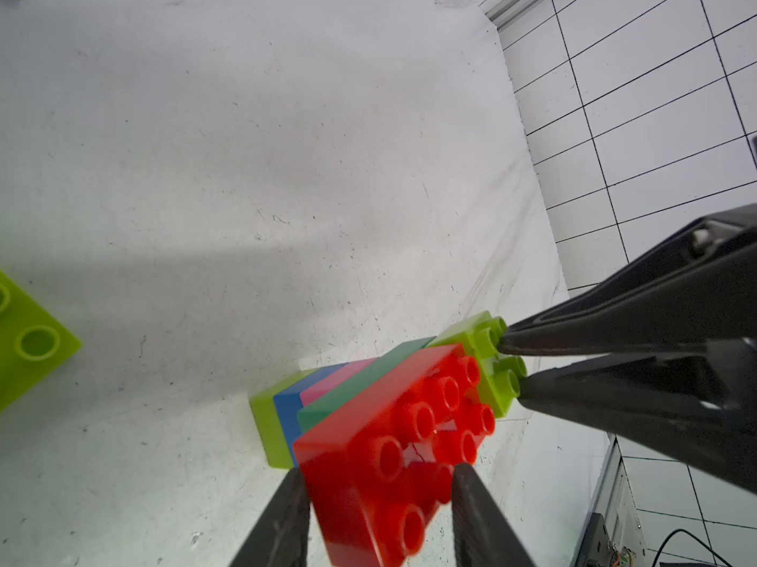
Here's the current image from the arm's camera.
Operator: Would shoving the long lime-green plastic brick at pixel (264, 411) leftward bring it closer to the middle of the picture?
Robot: No.
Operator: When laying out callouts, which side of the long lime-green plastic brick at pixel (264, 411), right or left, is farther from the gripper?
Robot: Left.
